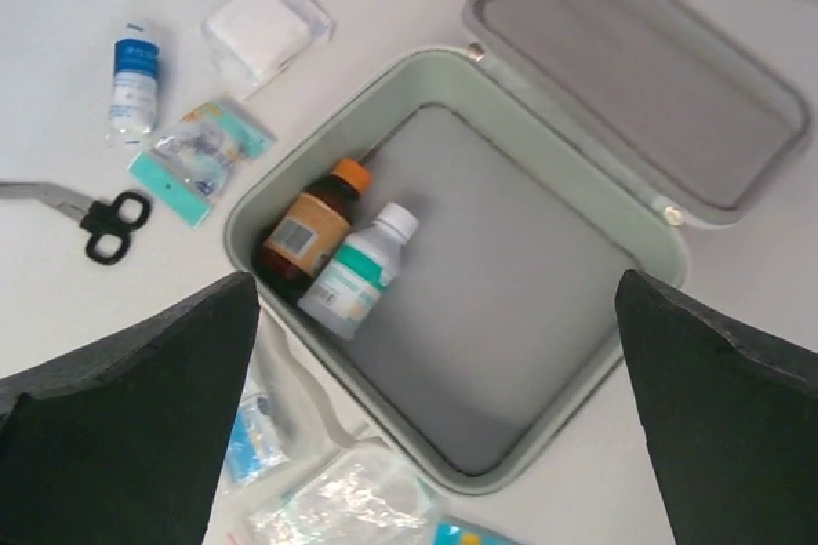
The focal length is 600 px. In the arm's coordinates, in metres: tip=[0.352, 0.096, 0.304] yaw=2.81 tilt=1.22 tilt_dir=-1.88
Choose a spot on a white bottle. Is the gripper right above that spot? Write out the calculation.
White bottle: at (359, 272)
Spot straight below the gripper: (456, 369)
Offset right in the image ≈ -0.066 m
Offset up in the image ≈ 0.062 m
Image right, in the arm's axes = (cos(yaw), sin(yaw)) = (cos(2.81), sin(2.81)) = (-0.946, 0.326)
Image up, in the arm's axes = (-sin(yaw), cos(yaw)) = (-0.326, -0.946)
Move = offset right × image right + offset up × image up = -0.066 × (-0.946, 0.326) + 0.062 × (-0.326, -0.946) = (0.042, -0.080) m
Goal = tip + move = (0.352, 0.096) + (0.042, -0.080) = (0.394, 0.016) m
Distance to move = √(0.042² + (-0.080)²) = 0.090 m
Lined up (within 0.02 m)? 0.090 ≥ 0.02, so no
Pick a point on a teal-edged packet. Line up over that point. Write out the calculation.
Teal-edged packet: at (213, 141)
Spot straight below the gripper: (456, 369)
Offset right in the image ≈ -0.196 m
Offset up in the image ≈ 0.180 m
Image right, in the arm's axes = (cos(yaw), sin(yaw)) = (cos(2.81), sin(2.81)) = (-0.946, 0.326)
Image up, in the arm's axes = (-sin(yaw), cos(yaw)) = (-0.326, -0.946)
Move = offset right × image right + offset up × image up = -0.196 × (-0.946, 0.326) + 0.180 × (-0.326, -0.946) = (0.127, -0.234) m
Goal = tip + move = (0.352, 0.096) + (0.127, -0.234) = (0.479, -0.138) m
Distance to move = √(0.127² + (-0.234)²) = 0.266 m
Lined up to begin with (within 0.02 m)? 0.266 ≥ 0.02, so no
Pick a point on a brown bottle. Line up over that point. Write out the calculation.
Brown bottle: at (302, 242)
Spot straight below the gripper: (456, 369)
Offset right in the image ≈ -0.106 m
Offset up in the image ≈ 0.084 m
Image right, in the arm's axes = (cos(yaw), sin(yaw)) = (cos(2.81), sin(2.81)) = (-0.946, 0.326)
Image up, in the arm's axes = (-sin(yaw), cos(yaw)) = (-0.326, -0.946)
Move = offset right × image right + offset up × image up = -0.106 × (-0.946, 0.326) + 0.084 × (-0.326, -0.946) = (0.073, -0.114) m
Goal = tip + move = (0.352, 0.096) + (0.073, -0.114) = (0.425, -0.018) m
Distance to move = √(0.073² + (-0.114)²) = 0.135 m
Lined up to begin with (within 0.02 m)? 0.135 ≥ 0.02, so no
